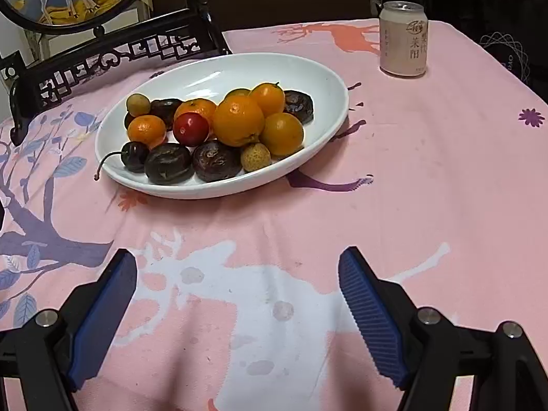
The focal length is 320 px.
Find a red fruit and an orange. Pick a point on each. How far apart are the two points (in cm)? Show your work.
Red fruit: at (190, 128), depth: about 26.2 cm
Orange: at (239, 119), depth: about 23.7 cm
Offset across the image: about 4.1 cm
Depth offset = 26.2 - 23.7 = 2.5 cm
Straight-line distance = sqrt(offset across the image^2 + depth offset^2) = sqrt(4.1^2 + 2.5^2) = 4.8 cm
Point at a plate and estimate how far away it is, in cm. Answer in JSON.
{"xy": [208, 79], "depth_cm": 40.1}
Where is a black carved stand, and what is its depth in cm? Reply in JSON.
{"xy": [187, 32], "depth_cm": 49.2}
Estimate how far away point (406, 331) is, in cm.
6.4
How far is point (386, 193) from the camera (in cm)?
22.3
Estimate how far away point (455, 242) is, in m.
0.17
